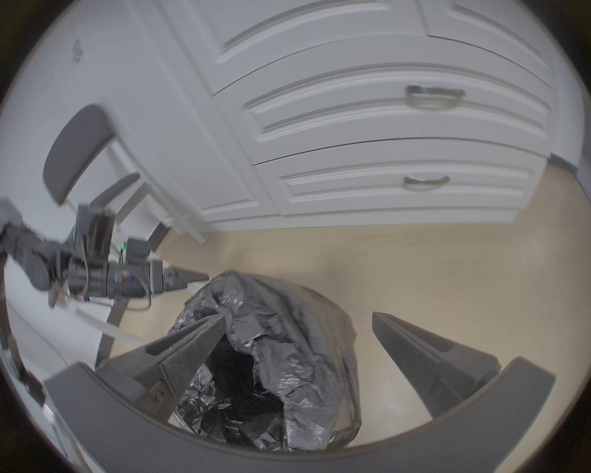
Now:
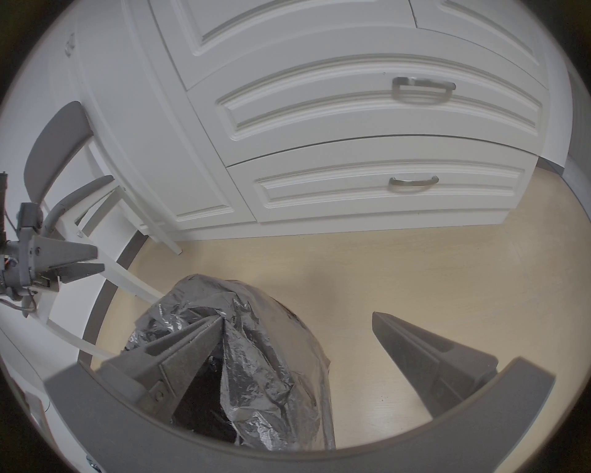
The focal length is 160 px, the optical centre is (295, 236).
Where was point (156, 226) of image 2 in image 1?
[182, 219]
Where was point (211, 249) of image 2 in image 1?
[235, 240]
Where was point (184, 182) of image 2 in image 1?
[212, 179]
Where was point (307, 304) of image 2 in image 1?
[325, 290]
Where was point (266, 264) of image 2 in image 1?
[288, 253]
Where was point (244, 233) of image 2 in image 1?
[267, 225]
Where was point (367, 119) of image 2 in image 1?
[383, 123]
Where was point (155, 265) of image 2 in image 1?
[180, 255]
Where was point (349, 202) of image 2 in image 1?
[366, 198]
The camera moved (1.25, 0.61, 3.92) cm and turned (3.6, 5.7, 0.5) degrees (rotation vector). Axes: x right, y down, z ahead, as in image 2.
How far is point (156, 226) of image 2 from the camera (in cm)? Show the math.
In image 1: (182, 219)
Lens distortion: too large to triangulate
Depth ~ 51.2 cm
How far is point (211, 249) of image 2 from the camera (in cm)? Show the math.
In image 1: (235, 240)
Lens distortion: too large to triangulate
Depth ~ 57.5 cm
